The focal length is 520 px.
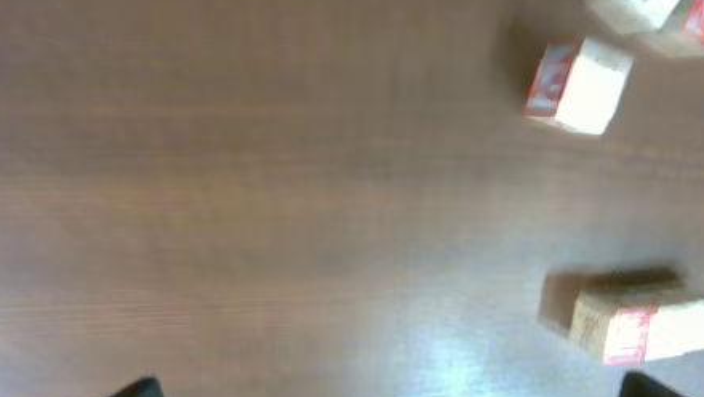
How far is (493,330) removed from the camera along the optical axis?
0.968 ft

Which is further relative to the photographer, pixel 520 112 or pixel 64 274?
pixel 520 112

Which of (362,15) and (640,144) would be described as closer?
(362,15)

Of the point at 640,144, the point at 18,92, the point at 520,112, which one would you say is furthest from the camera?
the point at 640,144

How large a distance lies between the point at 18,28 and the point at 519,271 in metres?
0.263

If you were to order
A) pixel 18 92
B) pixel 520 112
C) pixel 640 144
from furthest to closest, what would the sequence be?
pixel 640 144 → pixel 520 112 → pixel 18 92

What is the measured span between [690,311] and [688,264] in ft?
0.158

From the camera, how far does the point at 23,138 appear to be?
0.736 feet

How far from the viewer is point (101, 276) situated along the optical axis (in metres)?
0.241

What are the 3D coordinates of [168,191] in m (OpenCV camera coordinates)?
(-0.082, -0.003, 0.241)

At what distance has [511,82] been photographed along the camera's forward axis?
0.886ft

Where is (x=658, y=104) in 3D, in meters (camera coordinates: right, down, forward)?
(0.182, -0.056, 0.295)

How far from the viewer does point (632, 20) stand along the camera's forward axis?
0.257 meters

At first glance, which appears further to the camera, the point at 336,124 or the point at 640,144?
the point at 640,144

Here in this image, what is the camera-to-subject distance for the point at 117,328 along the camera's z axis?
0.807 ft

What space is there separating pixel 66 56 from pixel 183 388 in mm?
158

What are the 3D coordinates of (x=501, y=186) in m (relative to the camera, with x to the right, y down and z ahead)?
(0.082, -0.007, 0.280)

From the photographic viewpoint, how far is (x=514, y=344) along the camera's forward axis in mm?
301

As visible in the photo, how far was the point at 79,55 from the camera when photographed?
0.734 feet

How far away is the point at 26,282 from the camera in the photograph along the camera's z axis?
0.767 feet

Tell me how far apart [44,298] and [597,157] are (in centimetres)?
29.1

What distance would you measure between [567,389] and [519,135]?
0.552 feet

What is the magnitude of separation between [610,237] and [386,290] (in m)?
0.144
